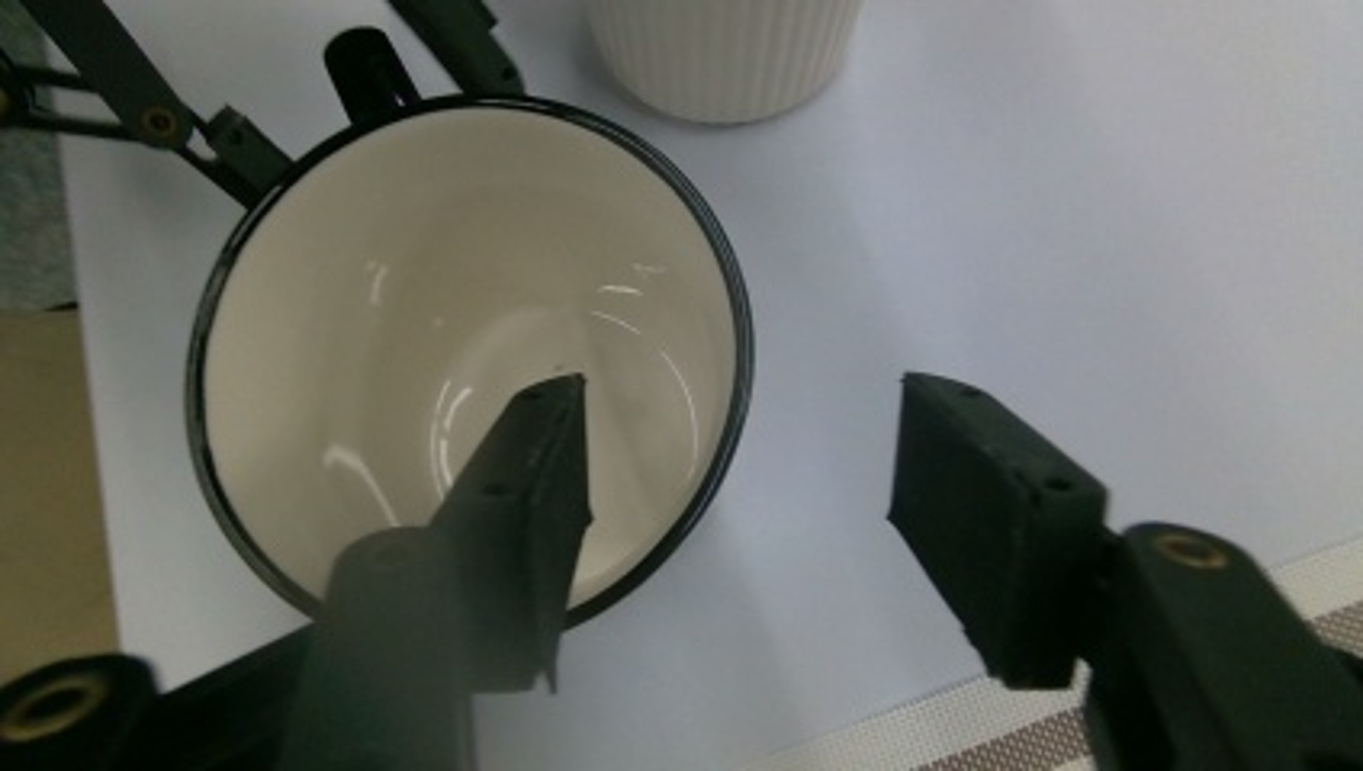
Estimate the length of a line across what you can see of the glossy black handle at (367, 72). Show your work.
Actual size ~ 1.4 cm
Edges: (335, 87), (399, 58)
Apparent size = sqrt((399 - 335)**2 + (87 - 58)**2) = 70 px
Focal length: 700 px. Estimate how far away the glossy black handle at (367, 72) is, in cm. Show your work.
Distance = focal length * actual size / apparent size = 700 * 1.4 / 70 = 14.0 cm
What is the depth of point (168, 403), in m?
0.207
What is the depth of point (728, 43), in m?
0.182
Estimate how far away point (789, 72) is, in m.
0.202
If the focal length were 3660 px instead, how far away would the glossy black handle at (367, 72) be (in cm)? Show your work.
Distance = focal length * actual size / apparent size = 3660 * 1.4 / 70 = 73.2 cm
